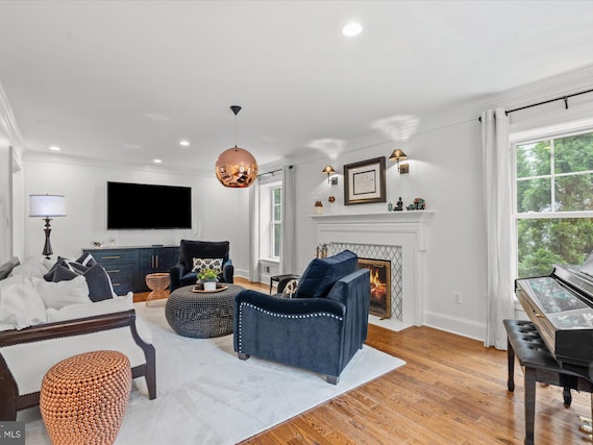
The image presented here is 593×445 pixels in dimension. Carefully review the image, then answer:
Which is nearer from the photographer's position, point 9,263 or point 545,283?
point 545,283

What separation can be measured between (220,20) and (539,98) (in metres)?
2.91

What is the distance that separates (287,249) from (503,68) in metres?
4.10

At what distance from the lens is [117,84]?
2.94 meters

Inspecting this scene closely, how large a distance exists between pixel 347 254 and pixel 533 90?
7.52ft

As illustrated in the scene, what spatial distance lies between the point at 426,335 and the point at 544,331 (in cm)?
203

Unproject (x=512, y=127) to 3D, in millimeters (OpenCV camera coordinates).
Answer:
(2094, -922, 3290)

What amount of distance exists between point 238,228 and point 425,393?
5.85m

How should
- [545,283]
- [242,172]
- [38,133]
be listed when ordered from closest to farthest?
[545,283] → [242,172] → [38,133]

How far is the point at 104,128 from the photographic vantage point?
4226 mm

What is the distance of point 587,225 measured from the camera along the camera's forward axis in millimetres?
3004

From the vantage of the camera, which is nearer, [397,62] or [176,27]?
[176,27]

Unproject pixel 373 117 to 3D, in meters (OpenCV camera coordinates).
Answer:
(0.90, -1.24, 3.93)

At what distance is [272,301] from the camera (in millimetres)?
2698

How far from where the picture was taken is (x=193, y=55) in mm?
2479

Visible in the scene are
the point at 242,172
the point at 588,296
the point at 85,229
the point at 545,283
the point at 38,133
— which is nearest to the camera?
the point at 588,296

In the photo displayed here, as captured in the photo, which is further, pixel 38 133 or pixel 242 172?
pixel 38 133

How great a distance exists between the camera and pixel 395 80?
2981 millimetres

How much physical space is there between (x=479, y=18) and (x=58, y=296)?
10.5ft

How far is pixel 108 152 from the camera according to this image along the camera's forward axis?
552cm

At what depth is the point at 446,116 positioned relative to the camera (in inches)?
150

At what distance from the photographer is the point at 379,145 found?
4580 millimetres

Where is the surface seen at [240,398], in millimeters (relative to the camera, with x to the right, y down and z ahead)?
(-385, 1200, 2249)
